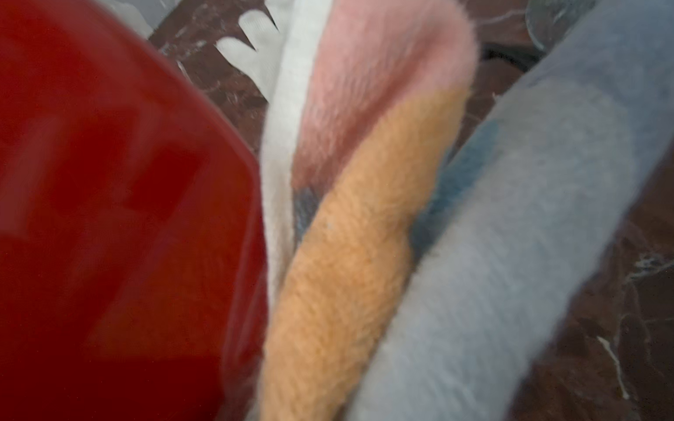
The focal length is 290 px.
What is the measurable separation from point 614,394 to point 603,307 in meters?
0.040

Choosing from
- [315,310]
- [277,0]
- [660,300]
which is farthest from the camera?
[277,0]

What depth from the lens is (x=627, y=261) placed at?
18.1cm

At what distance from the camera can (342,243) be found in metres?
0.064

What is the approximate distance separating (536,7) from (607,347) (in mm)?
230

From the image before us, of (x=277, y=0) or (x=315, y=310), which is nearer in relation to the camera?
(x=315, y=310)

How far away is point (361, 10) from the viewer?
0.067 m

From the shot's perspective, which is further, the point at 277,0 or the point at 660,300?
the point at 277,0

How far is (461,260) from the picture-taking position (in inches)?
2.56

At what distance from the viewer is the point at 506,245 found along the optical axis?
65mm

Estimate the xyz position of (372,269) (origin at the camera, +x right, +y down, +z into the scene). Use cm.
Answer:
(0.7, 1.2, 6.4)

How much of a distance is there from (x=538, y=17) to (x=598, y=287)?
19.1 centimetres

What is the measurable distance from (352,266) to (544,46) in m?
0.262

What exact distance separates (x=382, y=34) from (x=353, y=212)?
0.123 ft

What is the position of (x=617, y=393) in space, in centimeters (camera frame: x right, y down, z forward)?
(13.9, 8.5, 15.9)

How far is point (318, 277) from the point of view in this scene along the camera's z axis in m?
0.063

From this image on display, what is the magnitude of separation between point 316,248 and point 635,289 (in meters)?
0.202

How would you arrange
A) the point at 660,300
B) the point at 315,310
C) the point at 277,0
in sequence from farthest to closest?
the point at 277,0, the point at 660,300, the point at 315,310

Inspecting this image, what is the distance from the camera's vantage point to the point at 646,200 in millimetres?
191

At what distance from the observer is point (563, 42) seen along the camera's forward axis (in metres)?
0.086

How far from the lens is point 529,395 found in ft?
0.537

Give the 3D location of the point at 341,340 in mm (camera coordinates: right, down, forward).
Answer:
(1, 25, 60)
